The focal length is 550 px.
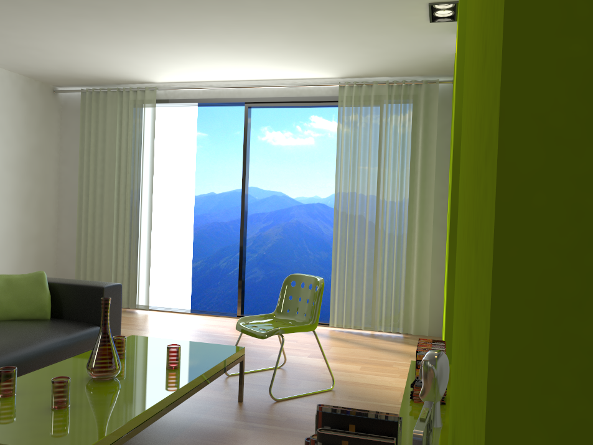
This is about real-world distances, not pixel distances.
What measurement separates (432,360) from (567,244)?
6.16 ft

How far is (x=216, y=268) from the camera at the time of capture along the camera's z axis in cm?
1234

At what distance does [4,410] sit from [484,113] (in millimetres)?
2362

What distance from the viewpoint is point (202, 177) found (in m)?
12.2

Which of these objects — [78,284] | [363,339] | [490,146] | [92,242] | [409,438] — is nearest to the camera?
[490,146]

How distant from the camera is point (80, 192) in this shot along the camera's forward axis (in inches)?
261

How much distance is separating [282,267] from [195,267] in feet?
6.30

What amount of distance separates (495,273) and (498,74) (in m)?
0.16

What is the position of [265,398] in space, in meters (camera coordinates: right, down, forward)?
(-0.20, 1.14, 3.58)

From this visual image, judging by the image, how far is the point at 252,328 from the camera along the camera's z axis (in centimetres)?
374

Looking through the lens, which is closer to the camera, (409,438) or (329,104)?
(409,438)

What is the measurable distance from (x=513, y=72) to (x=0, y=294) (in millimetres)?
4165

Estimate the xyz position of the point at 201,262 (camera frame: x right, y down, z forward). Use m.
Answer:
(-2.11, 0.90, 12.23)

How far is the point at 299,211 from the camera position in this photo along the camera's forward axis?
12357 millimetres

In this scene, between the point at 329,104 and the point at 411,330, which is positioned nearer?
the point at 411,330

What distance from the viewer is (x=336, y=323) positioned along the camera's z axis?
5786 millimetres

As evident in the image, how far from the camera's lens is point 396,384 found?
3972 millimetres

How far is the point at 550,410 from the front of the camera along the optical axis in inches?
16.1

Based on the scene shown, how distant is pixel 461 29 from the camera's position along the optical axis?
10.5ft

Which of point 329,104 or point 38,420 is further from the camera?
point 329,104

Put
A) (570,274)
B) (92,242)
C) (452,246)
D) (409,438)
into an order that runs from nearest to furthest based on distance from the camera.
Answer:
(570,274) < (409,438) < (452,246) < (92,242)

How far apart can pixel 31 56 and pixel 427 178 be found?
409 cm

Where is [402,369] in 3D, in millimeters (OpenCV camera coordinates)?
(846, 1167, 4386)
